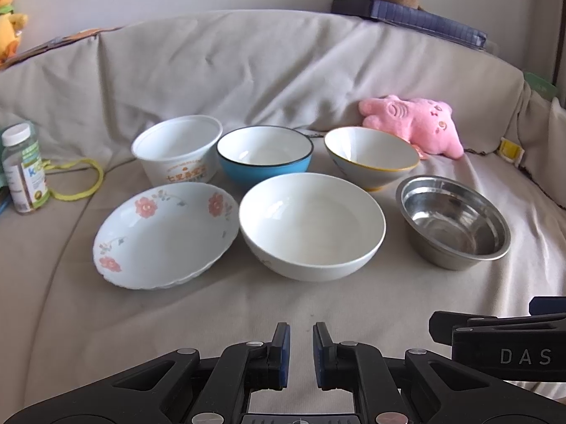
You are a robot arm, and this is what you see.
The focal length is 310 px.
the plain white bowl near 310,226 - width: 159 mm.
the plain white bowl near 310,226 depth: 402 mm.
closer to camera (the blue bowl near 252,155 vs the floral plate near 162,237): The floral plate.
